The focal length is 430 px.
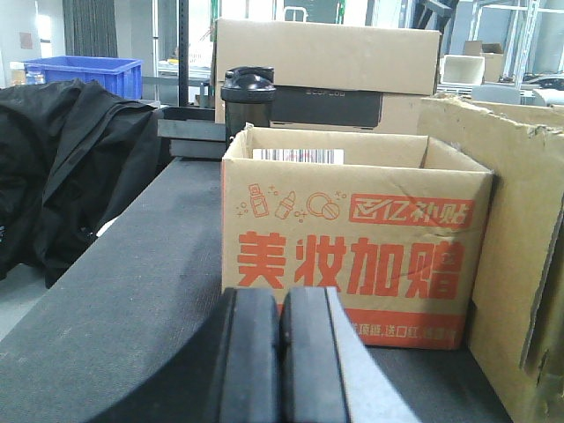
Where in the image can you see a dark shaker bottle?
(248, 100)

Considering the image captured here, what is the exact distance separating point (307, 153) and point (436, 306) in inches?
7.76

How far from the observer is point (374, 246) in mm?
341

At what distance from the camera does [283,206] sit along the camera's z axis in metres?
0.334

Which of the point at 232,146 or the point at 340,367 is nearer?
the point at 340,367

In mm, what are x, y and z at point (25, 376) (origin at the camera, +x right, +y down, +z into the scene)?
(-173, 129, 306)

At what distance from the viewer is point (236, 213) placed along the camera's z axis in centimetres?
33.9

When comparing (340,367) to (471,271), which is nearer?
(340,367)

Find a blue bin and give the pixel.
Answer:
[84,71]

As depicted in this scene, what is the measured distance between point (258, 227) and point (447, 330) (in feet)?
0.578

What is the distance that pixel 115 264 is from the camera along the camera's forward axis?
18.64 inches

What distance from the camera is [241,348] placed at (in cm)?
7.8

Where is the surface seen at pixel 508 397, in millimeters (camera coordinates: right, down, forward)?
(160, 140, 297)

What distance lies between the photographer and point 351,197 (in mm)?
328

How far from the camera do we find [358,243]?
34.1 cm

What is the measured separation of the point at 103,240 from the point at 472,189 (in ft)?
1.357

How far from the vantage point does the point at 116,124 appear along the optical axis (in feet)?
3.591

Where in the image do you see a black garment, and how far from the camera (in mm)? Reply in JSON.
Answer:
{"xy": [62, 168], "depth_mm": 1074}

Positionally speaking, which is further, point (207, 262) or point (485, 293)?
point (207, 262)

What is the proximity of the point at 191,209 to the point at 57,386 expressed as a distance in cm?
36.8
